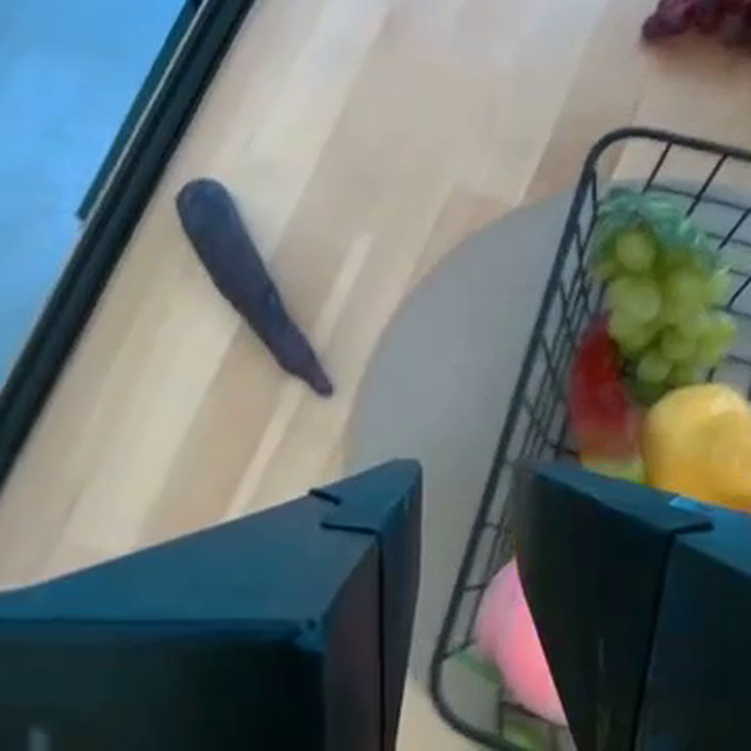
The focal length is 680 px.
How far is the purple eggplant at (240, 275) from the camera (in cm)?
45.0
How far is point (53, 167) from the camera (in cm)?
145.1
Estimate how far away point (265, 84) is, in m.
0.486
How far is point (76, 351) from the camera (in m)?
0.458
